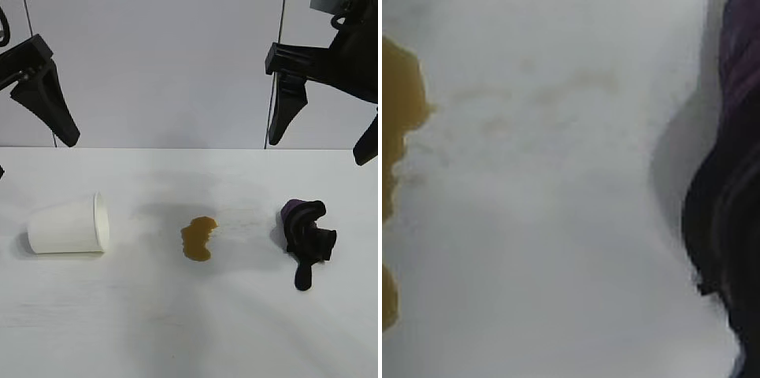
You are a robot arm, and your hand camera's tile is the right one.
Comparing pixel (709, 243) with pixel (560, 71), the nearer to the camera is pixel (709, 243).
The distance separating pixel (538, 13) and pixel (717, 237) is roughly 3 inches.
Of pixel (485, 62) and pixel (717, 237), the one in front from the camera's view is pixel (717, 237).
distance from pixel (605, 333) to pixel (560, 71) is roughly 3 inches
The camera depth at pixel (538, 13) is 11 inches.
Looking through the camera, pixel (617, 5) is about 11 inches away.
Measured in 3D, the distance from pixel (617, 5) to pixel (709, 243) is 3 inches.
Pixel (605, 333) lies at roughly 11 inches from the camera.
